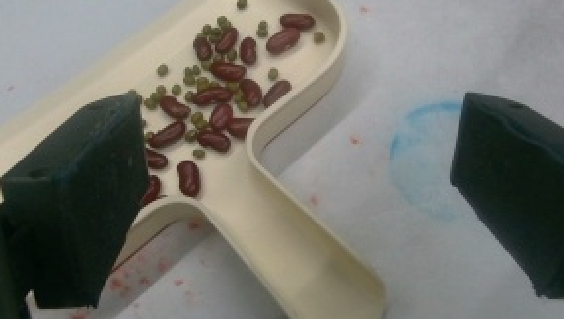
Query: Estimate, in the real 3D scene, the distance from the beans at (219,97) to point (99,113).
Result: 3.7 inches
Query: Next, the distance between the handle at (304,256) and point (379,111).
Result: 2.5 inches
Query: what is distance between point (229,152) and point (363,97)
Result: 2.3 inches
